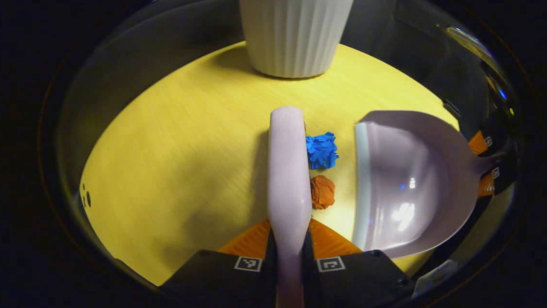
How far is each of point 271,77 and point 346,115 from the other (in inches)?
6.45

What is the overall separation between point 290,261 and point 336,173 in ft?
0.422

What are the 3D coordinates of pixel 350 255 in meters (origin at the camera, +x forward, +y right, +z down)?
(0.066, 0.044, 0.071)

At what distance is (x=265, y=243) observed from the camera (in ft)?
0.316

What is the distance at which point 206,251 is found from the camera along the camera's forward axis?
0.072 metres

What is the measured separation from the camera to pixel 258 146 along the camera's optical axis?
0.198 m

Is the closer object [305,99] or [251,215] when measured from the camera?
[251,215]

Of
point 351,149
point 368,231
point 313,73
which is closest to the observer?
point 368,231

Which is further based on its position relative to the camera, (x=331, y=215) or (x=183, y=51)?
(x=183, y=51)

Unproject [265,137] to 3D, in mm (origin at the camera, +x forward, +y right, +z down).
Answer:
(204, -11, -25)

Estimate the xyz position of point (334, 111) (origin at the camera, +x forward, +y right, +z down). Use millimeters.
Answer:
(220, 94, -75)

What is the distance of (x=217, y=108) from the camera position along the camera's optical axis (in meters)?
0.235

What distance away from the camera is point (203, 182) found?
0.181 metres

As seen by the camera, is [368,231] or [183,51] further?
[183,51]

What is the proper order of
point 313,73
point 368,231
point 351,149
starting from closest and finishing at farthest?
point 368,231
point 351,149
point 313,73

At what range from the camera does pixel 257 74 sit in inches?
10.72

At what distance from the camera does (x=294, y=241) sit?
96mm

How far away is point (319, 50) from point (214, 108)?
0.217 meters

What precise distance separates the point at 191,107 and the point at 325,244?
0.959 ft

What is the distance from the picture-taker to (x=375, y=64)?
0.306 m

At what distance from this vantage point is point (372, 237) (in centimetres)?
13.8

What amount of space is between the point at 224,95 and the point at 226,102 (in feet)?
0.076

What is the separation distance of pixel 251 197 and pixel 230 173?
4.2cm
